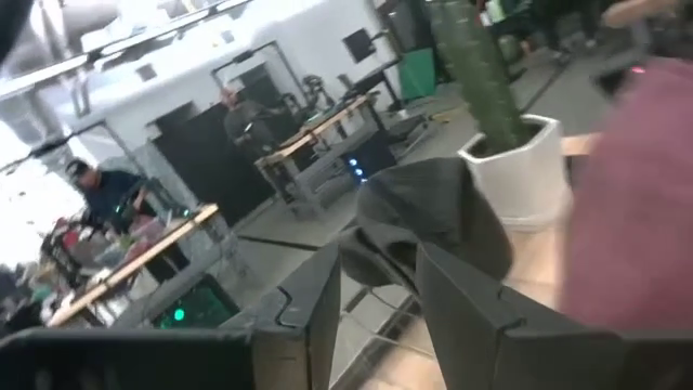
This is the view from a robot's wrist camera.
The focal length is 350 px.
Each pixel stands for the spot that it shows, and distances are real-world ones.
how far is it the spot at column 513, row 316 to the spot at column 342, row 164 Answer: 3.73 meters
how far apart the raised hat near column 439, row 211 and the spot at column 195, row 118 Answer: 4.25 meters
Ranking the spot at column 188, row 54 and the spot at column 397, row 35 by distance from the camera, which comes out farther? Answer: the spot at column 397, row 35
